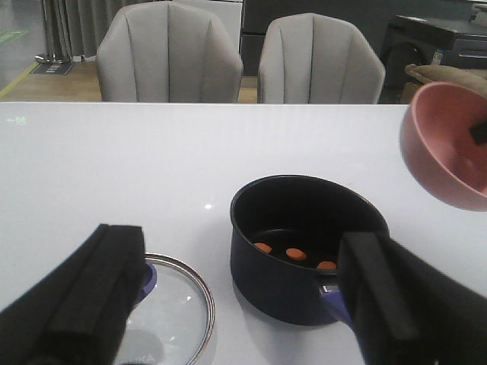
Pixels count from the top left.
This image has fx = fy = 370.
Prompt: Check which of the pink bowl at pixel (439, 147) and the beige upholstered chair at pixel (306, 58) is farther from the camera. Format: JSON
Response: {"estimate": "beige upholstered chair"}

